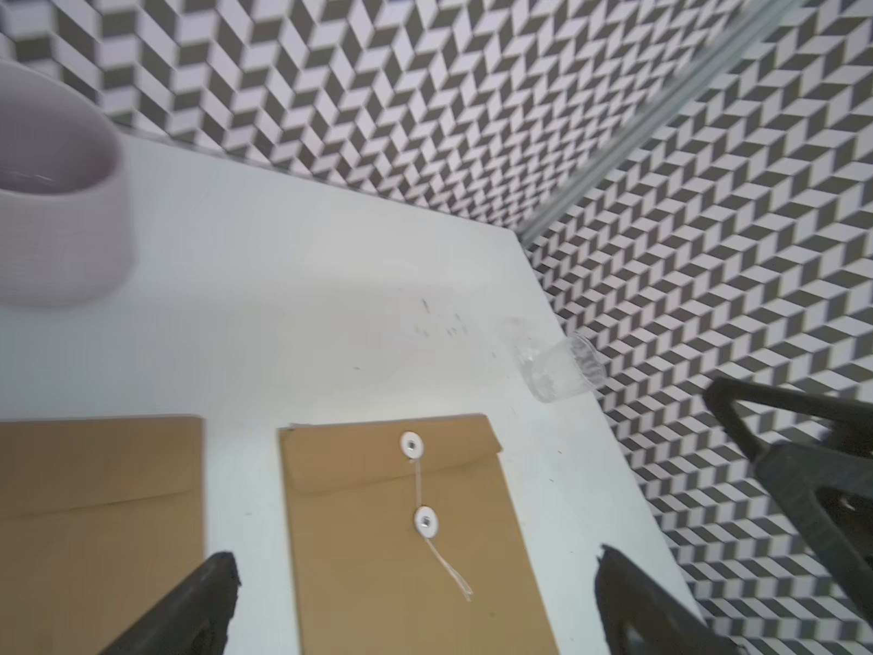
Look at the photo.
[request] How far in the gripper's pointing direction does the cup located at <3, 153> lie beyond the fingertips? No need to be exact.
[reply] The cup located at <3, 153>: 19 cm.
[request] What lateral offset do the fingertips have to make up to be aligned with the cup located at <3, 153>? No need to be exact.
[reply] My estimate is 24 cm left.
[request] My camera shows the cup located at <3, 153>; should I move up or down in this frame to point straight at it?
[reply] I'd say up.
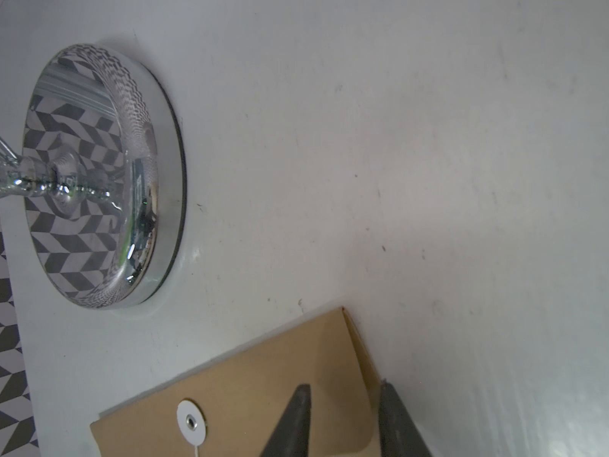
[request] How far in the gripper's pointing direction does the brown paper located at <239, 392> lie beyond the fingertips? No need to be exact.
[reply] The brown paper located at <239, 392>: 3 cm.
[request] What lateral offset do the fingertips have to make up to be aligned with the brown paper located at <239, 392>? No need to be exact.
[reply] My estimate is 5 cm left.
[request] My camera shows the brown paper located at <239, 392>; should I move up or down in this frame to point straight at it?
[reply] I'd say down.
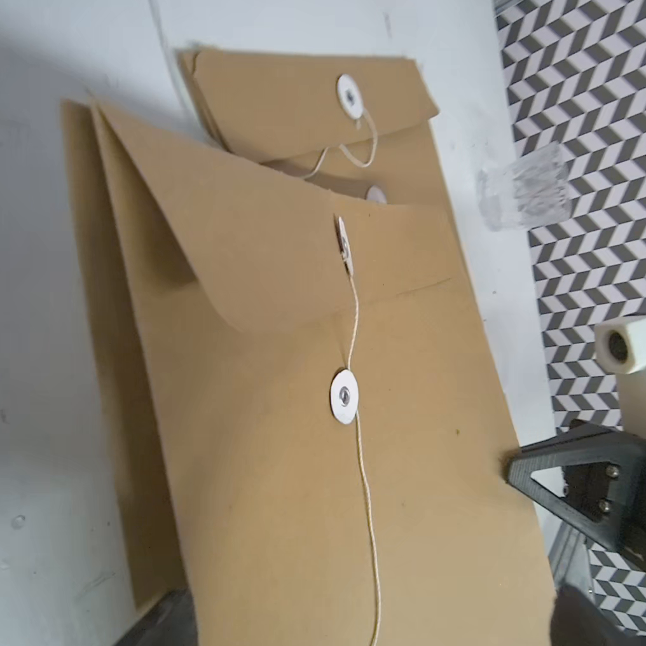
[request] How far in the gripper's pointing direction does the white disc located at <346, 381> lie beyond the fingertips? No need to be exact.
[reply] The white disc located at <346, 381>: 10 cm.
